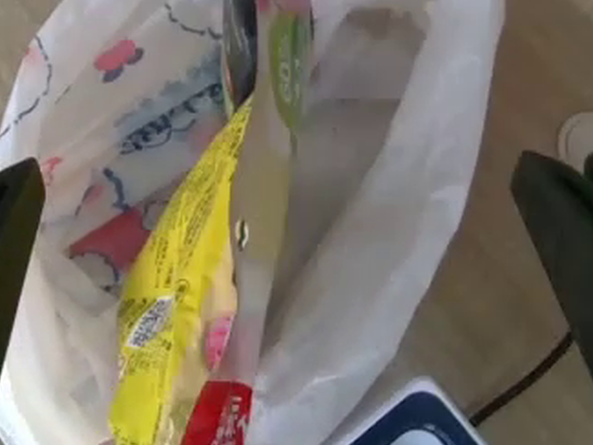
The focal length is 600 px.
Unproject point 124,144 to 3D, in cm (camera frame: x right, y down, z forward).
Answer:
(-9.8, -4.4, 33.0)

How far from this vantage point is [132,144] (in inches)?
13.11

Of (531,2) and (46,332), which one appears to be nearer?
(46,332)

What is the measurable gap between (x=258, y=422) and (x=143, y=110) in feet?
0.612

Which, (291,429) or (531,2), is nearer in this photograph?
(291,429)

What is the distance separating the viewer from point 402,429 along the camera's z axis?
26.3 cm

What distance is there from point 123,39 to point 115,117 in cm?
4.4

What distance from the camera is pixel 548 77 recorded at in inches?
16.40

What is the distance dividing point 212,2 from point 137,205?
12.3 centimetres

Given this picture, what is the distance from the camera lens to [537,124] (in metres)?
0.406

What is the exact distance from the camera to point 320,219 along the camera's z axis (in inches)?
13.38

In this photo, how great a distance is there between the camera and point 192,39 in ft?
1.131

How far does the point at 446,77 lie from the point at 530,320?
0.158 m

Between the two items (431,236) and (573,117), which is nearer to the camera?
(431,236)

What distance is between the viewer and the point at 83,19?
31.0 centimetres

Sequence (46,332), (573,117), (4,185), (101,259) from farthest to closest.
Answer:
(573,117)
(101,259)
(46,332)
(4,185)

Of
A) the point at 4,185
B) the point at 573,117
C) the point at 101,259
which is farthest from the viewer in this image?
the point at 573,117

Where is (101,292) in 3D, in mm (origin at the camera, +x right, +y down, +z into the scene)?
(-100, 36, 294)

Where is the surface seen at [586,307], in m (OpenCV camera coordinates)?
(0.048, 0.014, 0.105)

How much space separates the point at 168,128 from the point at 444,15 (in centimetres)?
16.1

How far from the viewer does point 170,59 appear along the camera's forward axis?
1.121 ft

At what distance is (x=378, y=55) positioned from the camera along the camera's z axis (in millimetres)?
359

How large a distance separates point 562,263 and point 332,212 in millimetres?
232
